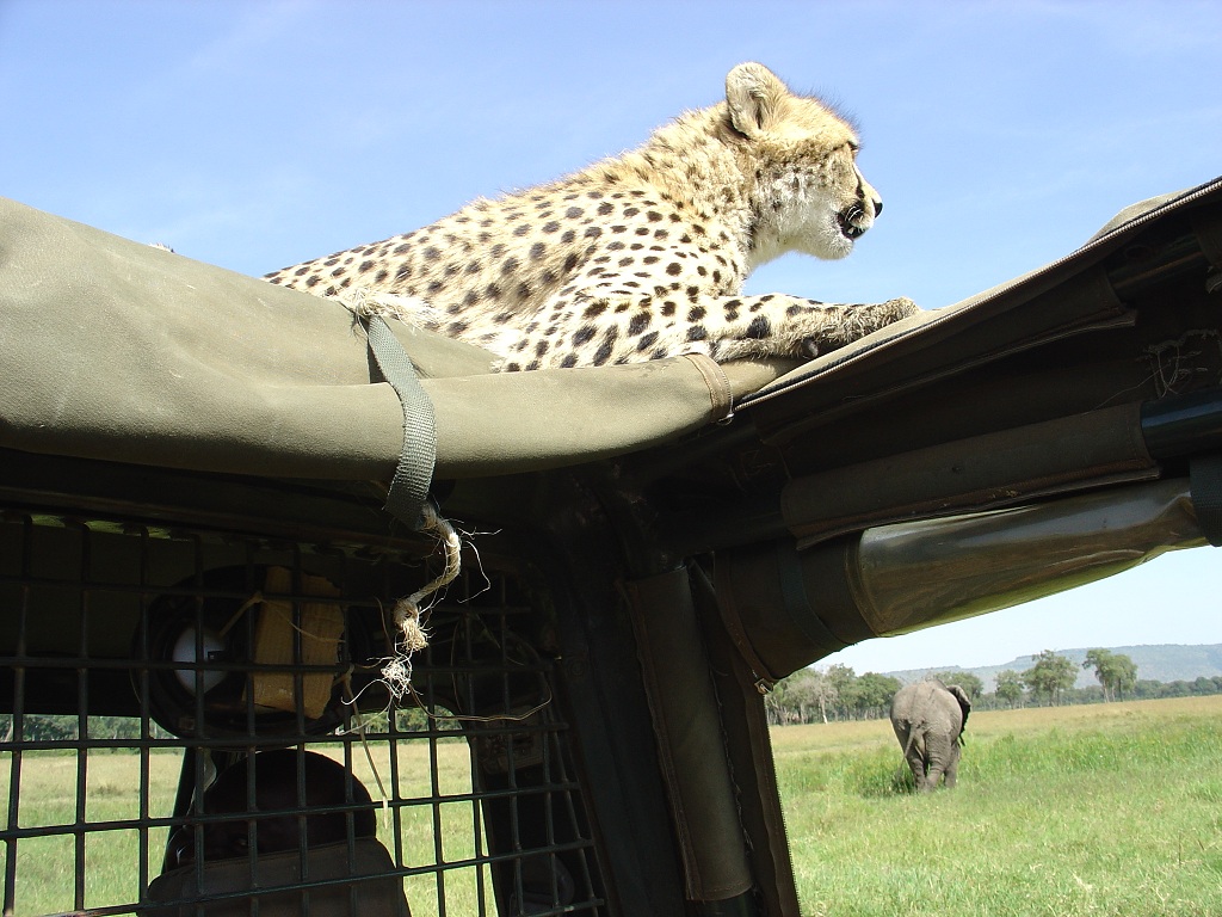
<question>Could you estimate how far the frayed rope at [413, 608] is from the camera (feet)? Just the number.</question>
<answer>4.8</answer>
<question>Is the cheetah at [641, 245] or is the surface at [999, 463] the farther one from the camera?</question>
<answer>cheetah at [641, 245]</answer>
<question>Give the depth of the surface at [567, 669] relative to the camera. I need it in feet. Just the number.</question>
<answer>5.4</answer>
